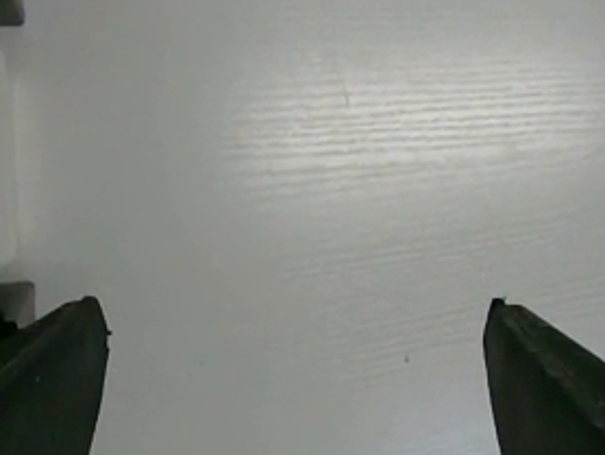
How far is pixel (131, 101) to pixel (251, 369), in centimeters? Format: JSON Answer: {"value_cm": 13.4}
How far is pixel (536, 48) to pixel (151, 316), in centimeters? Format: JSON Answer: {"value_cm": 23.1}
How far is pixel (159, 22) to pixel (214, 46), in centimeters? Format: JSON Answer: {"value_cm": 2.6}
Guess how far pixel (556, 236) is from the lens. Answer in centimeters. Format: JSON Answer: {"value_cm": 43.5}
Has pixel (159, 22) got more than 30 cm of space between it and the camera? Format: JSON Answer: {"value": true}
